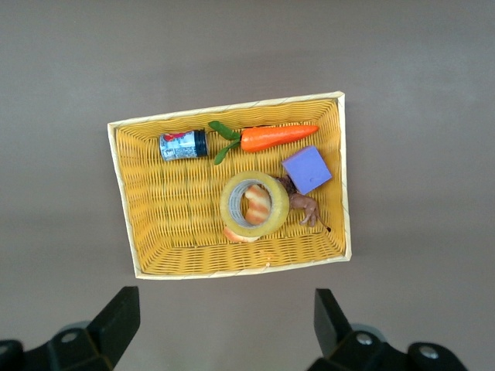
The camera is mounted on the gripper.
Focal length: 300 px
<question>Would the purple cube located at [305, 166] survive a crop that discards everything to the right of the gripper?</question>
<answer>no</answer>
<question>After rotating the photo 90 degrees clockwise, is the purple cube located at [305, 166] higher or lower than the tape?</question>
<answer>lower</answer>
